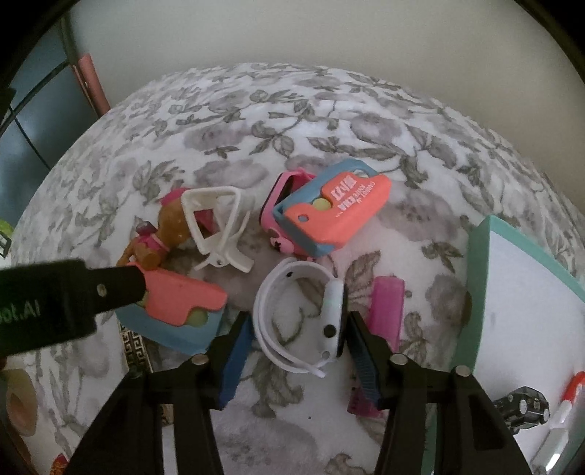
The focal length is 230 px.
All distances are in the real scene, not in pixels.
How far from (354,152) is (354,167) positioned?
0.221ft

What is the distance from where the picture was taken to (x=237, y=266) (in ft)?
0.41

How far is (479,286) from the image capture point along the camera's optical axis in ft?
0.34

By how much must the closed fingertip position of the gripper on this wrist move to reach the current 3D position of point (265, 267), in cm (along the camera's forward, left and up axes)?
(1.4, 2.1, 3.0)

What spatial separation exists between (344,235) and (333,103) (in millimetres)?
218

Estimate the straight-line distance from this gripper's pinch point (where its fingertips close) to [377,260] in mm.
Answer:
64

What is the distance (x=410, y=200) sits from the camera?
6.36 inches

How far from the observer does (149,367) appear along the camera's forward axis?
102mm

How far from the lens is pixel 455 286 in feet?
0.42

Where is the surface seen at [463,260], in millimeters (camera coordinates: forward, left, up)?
(137, -127, -2)

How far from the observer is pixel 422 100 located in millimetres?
253

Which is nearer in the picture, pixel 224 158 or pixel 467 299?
pixel 467 299

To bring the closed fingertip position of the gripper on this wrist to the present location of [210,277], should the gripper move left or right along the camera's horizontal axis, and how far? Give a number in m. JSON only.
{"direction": "left", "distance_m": 0.058}

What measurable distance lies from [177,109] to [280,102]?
0.610 feet

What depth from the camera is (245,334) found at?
0.327 ft

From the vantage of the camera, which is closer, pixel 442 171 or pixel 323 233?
pixel 323 233

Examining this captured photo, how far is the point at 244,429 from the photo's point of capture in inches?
3.91

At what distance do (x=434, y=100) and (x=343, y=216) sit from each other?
13.83 inches

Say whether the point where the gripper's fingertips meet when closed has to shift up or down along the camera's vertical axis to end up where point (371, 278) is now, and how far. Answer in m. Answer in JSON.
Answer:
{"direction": "up", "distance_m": 0.023}

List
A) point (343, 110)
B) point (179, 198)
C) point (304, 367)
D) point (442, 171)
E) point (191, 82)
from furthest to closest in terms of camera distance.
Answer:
point (191, 82), point (343, 110), point (442, 171), point (179, 198), point (304, 367)

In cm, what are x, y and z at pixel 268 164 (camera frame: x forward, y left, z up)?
(18.6, 2.5, 8.2)

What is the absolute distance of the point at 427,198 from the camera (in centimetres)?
16.2

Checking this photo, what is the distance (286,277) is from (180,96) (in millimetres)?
423

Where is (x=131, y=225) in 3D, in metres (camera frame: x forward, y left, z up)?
(0.167, 0.153, 0.030)

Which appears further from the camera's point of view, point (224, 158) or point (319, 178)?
point (224, 158)

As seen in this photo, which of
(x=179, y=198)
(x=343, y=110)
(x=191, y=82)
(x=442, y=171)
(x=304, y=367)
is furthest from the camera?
(x=191, y=82)

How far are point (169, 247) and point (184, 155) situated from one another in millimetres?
130
